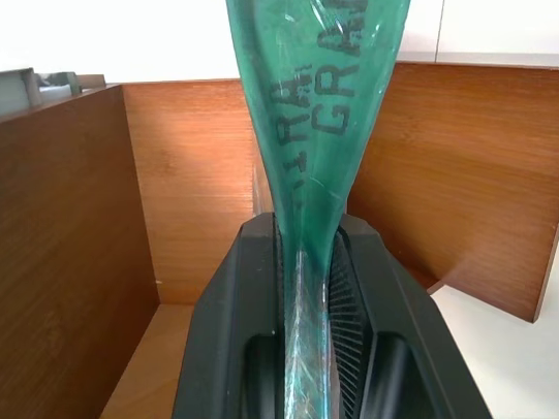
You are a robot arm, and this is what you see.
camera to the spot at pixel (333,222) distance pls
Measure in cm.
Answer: 8.1cm
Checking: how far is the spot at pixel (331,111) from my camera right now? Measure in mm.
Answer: 80mm
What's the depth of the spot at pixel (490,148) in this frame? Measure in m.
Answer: 0.228m
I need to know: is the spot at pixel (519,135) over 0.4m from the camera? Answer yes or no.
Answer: no
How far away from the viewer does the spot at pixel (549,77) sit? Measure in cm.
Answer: 19.5cm
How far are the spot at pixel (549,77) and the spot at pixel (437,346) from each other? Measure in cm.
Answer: 18.7cm
